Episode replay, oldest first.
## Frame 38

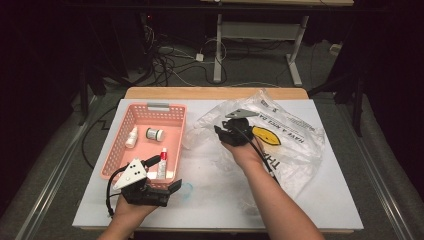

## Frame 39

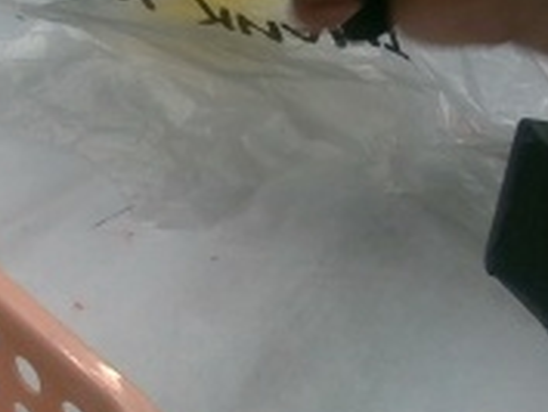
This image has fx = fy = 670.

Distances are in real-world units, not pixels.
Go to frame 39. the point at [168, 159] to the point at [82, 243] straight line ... 7 cm
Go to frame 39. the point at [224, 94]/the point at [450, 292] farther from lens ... The point at [224, 94]
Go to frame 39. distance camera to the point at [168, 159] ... 32 cm
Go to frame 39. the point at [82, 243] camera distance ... 26 cm
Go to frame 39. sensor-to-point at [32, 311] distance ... 13 cm
